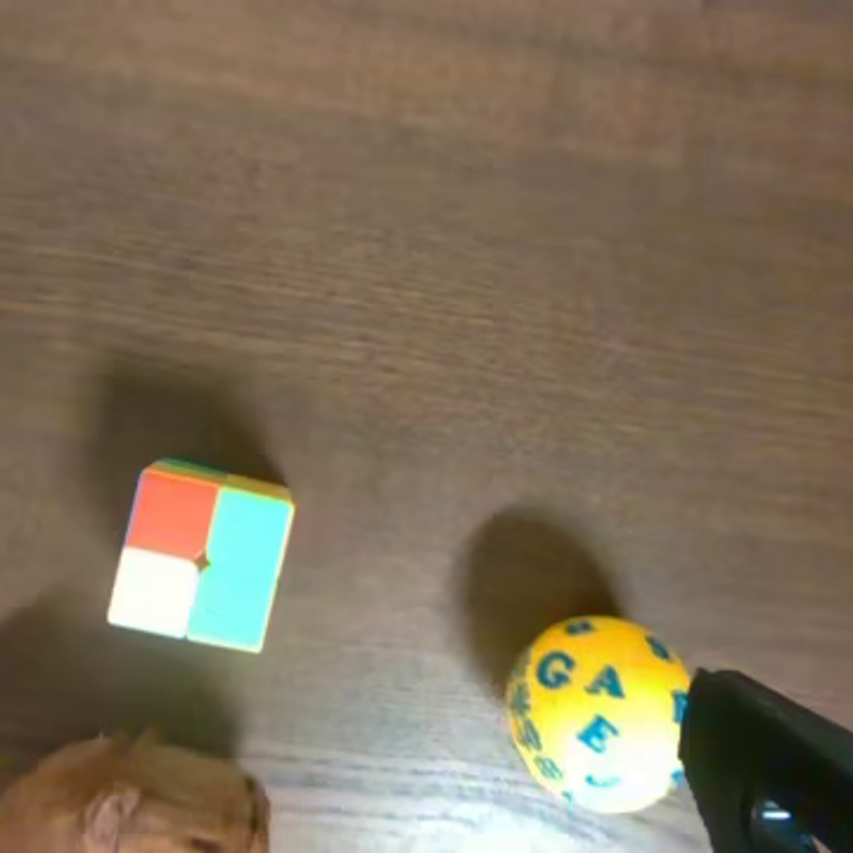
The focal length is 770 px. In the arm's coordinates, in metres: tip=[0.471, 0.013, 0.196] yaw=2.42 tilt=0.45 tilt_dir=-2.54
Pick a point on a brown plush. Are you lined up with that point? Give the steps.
Brown plush: at (122, 794)
Spot straight below the gripper: (280, 534)
Gap right in the picture ≈ -0.048 m
Gap up in the picture ≈ -0.078 m
Picture right, in the arm's axes = (cos(yaw), sin(yaw)) = (cos(2.42), sin(2.42)) = (-0.751, 0.661)
Picture up, in the arm's axes = (-sin(yaw), cos(yaw)) = (-0.661, -0.751)
Move = gap right × picture right + gap up × picture up = -0.048 × (-0.751, 0.661) + (-0.078) × (-0.661, -0.751) = (0.088, 0.027) m
Target = tip + move = (0.471, 0.013) + (0.088, 0.027) = (0.559, 0.040) m
Length of the move = √(0.088² + 0.027²) = 0.092 m
Lined up (within 0.02 m)? 0.092 ≥ 0.02, so no
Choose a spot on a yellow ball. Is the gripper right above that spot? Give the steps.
Yellow ball: at (595, 697)
Spot straight below the gripper: (280, 534)
Gap right in the picture ≈ 0.104 m
Gap up in the picture ≈ -0.053 m
Picture right, in the arm's axes = (cos(yaw), sin(yaw)) = (cos(2.42), sin(2.42)) = (-0.751, 0.661)
Picture up, in the arm's axes = (-sin(yaw), cos(yaw)) = (-0.661, -0.751)
Move = gap right × picture right + gap up × picture up = 0.104 × (-0.751, 0.661) + (-0.053) × (-0.661, -0.751) = (-0.043, 0.109) m
Target = tip + move = (0.471, 0.013) + (-0.043, 0.109) = (0.428, 0.122) m
Length of the move = √((-0.043)² + 0.109²) = 0.117 m
Lined up (within 0.02 m)? 0.117 ≥ 0.02, so no
